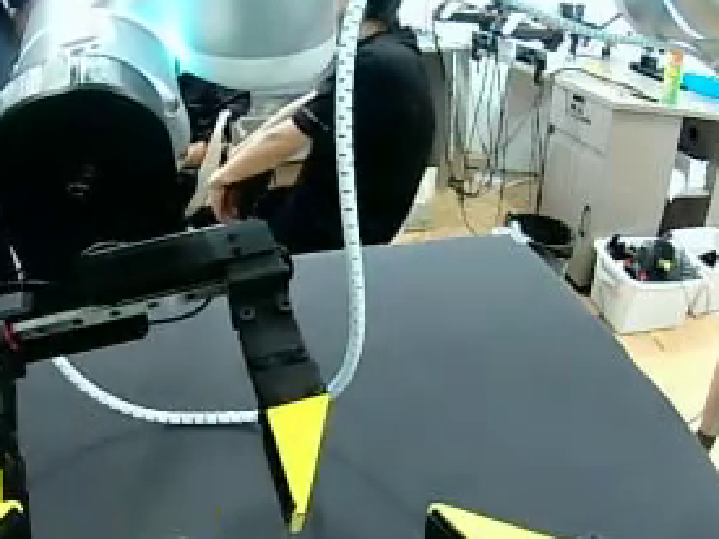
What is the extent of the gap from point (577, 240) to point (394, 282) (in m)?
1.59

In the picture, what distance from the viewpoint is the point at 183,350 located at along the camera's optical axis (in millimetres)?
484

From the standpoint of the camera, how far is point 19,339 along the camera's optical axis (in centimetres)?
17.9

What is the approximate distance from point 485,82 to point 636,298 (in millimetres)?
1264

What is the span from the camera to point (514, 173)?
8.528 ft

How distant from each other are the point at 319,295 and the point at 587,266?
169.8cm

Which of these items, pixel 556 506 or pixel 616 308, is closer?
pixel 556 506

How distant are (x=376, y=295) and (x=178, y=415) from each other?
0.25 metres

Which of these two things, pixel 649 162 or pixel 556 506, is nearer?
pixel 556 506

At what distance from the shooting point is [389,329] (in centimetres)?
52.6

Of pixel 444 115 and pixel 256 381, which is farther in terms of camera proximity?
pixel 444 115

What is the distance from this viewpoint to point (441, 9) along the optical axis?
227.1cm

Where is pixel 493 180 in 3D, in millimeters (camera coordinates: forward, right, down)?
(2680, 684, -441)

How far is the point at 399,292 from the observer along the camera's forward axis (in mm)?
579

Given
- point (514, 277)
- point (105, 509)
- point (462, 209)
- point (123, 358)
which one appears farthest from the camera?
point (462, 209)

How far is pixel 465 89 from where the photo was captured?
8.239 feet

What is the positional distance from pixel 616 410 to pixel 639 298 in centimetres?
146.1

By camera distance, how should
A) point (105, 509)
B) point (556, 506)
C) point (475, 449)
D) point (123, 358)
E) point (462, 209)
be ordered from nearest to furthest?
point (105, 509) < point (556, 506) < point (475, 449) < point (123, 358) < point (462, 209)

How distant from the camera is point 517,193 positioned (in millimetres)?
2662

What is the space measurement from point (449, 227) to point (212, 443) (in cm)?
207.1

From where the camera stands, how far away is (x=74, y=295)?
18.7 centimetres

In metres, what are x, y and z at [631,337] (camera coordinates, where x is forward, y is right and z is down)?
(1.792, 0.994, 0.215)

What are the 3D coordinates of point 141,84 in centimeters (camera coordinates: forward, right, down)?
(16.7, -7.0, -6.4)
